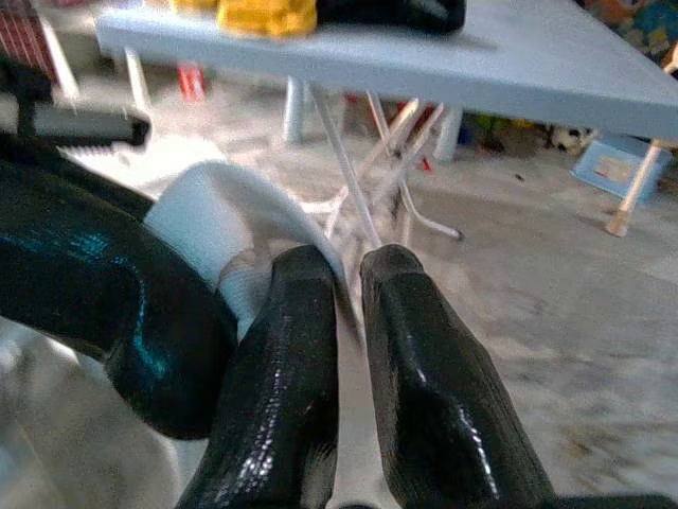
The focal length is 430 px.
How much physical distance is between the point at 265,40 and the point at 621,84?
49.0 centimetres

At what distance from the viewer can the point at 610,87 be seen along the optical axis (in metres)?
0.56

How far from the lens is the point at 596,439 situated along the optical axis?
0.92 meters

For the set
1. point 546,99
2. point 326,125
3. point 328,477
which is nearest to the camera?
point 328,477

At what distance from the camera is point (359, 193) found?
35.77 inches

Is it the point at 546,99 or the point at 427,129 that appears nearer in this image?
the point at 546,99

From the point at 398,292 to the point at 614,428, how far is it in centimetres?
111.9

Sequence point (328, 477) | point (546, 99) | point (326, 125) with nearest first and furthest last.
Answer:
point (328, 477) → point (546, 99) → point (326, 125)

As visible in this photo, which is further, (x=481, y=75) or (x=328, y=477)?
(x=481, y=75)

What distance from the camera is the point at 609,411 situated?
3.167 feet

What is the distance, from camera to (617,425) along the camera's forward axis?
941 mm

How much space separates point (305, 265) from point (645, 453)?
44.63 inches

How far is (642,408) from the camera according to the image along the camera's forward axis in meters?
0.98

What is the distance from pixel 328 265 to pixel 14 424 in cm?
111.5

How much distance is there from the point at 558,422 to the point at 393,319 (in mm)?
1061

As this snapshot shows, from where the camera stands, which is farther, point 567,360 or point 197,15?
point 567,360

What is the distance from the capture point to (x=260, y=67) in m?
0.59

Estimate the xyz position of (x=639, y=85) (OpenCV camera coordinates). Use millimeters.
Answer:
(409, -227, 581)

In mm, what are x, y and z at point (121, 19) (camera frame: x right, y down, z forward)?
(-326, -346, 632)

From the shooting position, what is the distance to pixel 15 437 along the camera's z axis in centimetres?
87.5

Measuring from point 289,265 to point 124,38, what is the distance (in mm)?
702

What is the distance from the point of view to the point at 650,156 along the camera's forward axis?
1424mm

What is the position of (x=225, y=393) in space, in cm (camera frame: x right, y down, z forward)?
(-1.6, 2.0, 6.0)
